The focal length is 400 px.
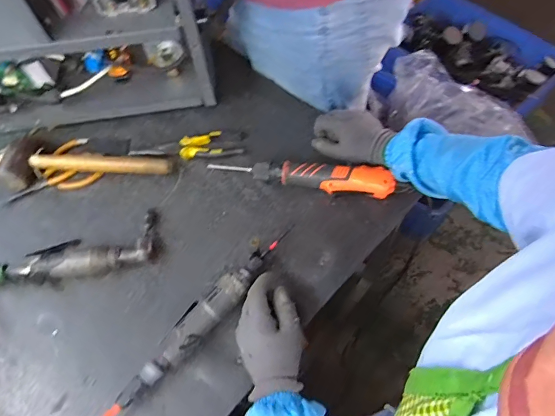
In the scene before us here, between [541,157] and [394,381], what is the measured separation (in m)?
0.94

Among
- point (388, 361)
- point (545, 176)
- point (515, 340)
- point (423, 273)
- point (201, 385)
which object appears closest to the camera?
point (515, 340)

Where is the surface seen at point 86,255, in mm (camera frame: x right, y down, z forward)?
(-283, 71, 593)

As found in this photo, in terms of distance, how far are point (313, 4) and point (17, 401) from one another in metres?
0.70

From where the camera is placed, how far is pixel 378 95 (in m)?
1.34

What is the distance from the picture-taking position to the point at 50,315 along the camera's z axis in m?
0.59

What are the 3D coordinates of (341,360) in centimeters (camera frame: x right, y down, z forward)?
(18.8, 45.3, 118.4)

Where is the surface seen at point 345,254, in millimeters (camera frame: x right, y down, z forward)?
(103, 70, 603)

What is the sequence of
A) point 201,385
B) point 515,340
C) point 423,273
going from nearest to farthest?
point 515,340 → point 201,385 → point 423,273

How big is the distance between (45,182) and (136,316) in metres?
0.31

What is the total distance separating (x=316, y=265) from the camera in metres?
0.59

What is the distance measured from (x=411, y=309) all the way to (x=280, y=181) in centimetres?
88.8

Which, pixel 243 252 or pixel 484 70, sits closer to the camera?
pixel 243 252

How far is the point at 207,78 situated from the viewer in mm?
718

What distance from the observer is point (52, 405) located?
0.52 m

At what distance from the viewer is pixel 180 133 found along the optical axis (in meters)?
0.74

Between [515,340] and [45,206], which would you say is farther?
[45,206]

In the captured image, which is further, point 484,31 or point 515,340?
point 484,31

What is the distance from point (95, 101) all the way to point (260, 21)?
1.193ft

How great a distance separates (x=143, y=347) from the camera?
55.6 cm

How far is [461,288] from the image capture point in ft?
4.39

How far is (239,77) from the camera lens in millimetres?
796

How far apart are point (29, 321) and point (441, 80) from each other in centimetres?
126.0
